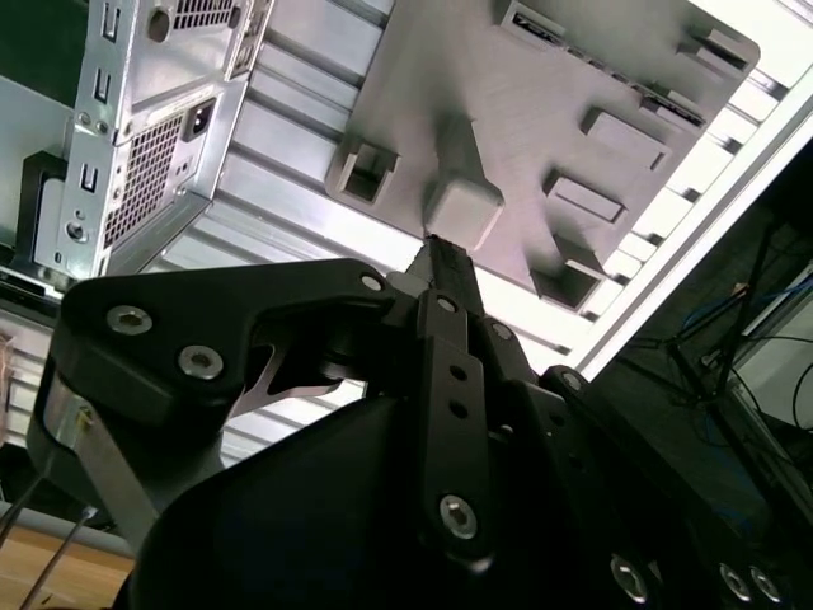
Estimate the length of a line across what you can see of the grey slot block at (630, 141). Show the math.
Real size ≈ 6.0 cm
Edge pixels: (585, 118), (662, 159)
Apparent size = √((662 - 585)² + (159 - 118)²) = 87 px
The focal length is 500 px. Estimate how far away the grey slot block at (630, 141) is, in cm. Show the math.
Depth = focal length · real size / apparent size = 500 · 6.0 / 87 = 34.5 cm
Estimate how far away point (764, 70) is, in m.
0.318
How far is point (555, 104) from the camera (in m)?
0.328
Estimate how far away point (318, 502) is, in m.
0.065
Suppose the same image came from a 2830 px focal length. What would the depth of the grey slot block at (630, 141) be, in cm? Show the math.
Depth = focal length · real size / apparent size = 2830 · 6.0 / 87 = 195.2 cm
